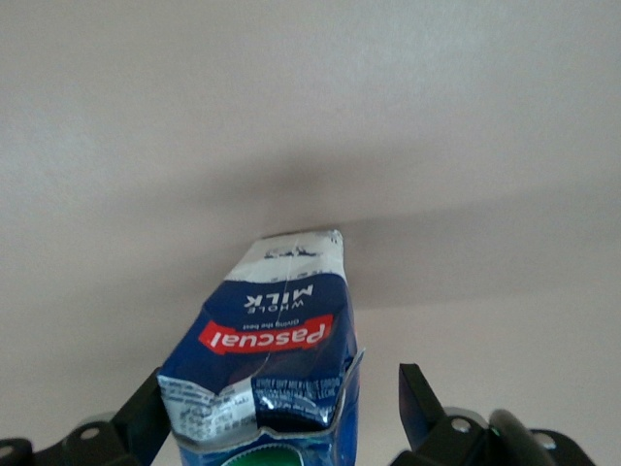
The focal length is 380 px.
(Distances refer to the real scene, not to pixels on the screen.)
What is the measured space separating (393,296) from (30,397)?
391 millimetres

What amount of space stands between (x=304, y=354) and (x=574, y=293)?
0.27m

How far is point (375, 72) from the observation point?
0.27 m

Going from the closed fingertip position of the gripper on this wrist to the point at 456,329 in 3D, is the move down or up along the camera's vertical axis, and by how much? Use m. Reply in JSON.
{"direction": "down", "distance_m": 0.022}

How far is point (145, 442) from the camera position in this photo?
0.12 m

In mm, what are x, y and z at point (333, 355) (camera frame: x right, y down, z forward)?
(7, 42, 130)

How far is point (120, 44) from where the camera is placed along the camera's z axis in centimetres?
27.6

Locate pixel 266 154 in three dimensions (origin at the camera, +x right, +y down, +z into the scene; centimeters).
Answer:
(-3.6, -6.2, 29.1)

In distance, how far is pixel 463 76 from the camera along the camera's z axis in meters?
0.26

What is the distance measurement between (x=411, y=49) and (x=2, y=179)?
1.148 ft

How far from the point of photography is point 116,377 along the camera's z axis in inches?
14.66

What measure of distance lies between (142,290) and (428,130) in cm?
27.9

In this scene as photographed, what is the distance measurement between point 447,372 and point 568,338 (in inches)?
4.06

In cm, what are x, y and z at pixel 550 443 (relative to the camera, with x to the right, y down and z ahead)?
(6.0, 5.2, 9.3)

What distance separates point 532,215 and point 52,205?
1.295 ft

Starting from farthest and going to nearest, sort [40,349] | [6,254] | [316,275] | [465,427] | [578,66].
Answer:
1. [40,349]
2. [6,254]
3. [578,66]
4. [316,275]
5. [465,427]

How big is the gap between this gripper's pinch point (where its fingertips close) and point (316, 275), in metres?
0.06

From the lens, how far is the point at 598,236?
285 millimetres

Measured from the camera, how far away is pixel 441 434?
101 mm

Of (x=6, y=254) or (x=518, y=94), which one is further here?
(x=6, y=254)

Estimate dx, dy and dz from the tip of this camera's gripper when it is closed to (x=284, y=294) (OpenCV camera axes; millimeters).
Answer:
(-3, -30, 22)

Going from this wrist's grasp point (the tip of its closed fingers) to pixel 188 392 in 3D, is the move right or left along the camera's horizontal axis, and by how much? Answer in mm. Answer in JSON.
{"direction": "left", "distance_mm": 30}

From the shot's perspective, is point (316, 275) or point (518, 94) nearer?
point (316, 275)

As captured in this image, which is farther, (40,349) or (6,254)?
(40,349)

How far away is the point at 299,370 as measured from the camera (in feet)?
0.41

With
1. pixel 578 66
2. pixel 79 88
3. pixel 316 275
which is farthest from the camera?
pixel 79 88

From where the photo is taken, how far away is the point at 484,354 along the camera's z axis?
1.068 feet
